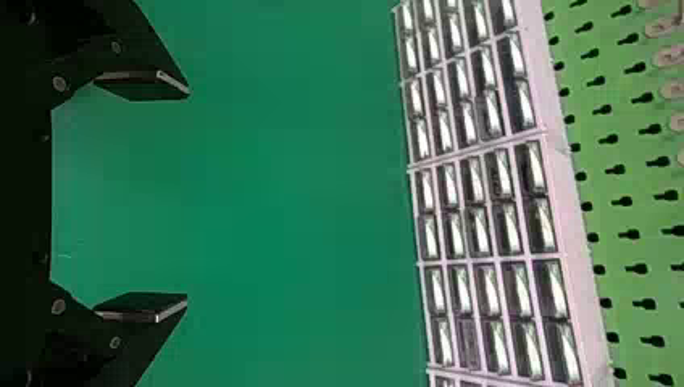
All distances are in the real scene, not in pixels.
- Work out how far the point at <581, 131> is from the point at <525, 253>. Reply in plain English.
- A straight line from the point at <581, 131> to the point at <525, 253> would be 25.6 centimeters long.
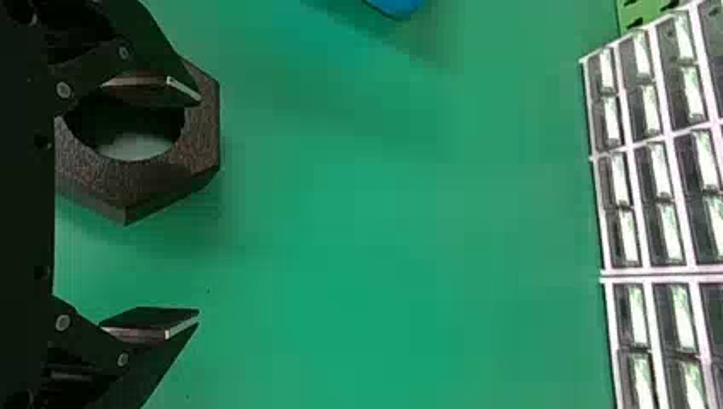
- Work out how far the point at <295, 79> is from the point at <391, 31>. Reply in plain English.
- A straight line from the point at <295, 79> to the point at <391, 31> would be 12.3 centimeters long.
